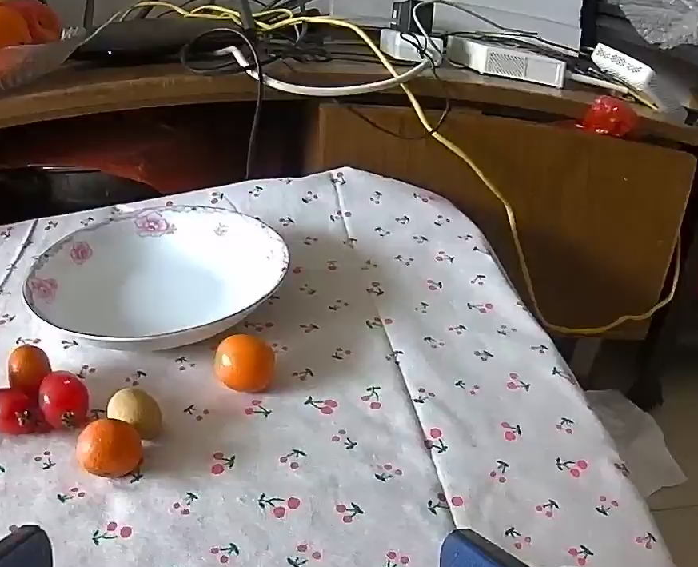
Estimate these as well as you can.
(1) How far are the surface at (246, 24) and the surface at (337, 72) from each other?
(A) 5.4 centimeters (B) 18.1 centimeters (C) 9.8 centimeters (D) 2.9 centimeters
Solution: B
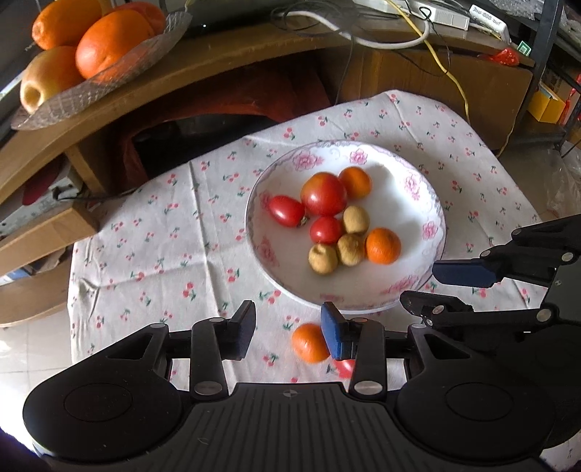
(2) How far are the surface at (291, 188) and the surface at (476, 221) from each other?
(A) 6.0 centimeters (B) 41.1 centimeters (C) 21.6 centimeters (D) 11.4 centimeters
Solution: C
